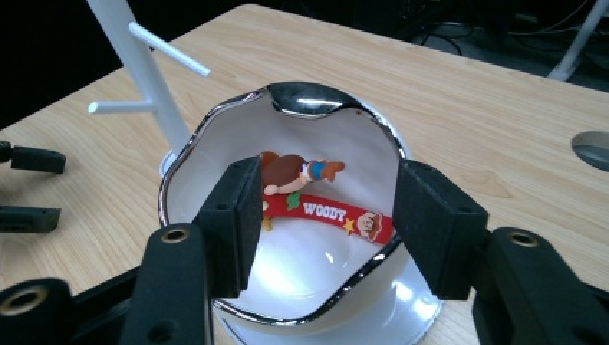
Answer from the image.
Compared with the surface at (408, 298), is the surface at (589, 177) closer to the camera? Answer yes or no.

No

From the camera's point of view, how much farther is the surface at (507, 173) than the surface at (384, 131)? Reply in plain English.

Subtracting the depth of the surface at (384, 131) from that of the surface at (507, 173) gives 104 millimetres.

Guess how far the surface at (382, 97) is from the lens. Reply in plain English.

Looking through the camera, the surface at (382, 97) is about 335 millimetres away.

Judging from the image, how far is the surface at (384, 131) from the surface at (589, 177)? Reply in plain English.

The surface at (384, 131) and the surface at (589, 177) are 207 millimetres apart.

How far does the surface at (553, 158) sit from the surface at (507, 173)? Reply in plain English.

From the surface at (507, 173) to the surface at (553, 158) it is 43 millimetres.

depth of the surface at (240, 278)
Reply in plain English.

The z-distance from the camera to the surface at (240, 278) is 79 millimetres.

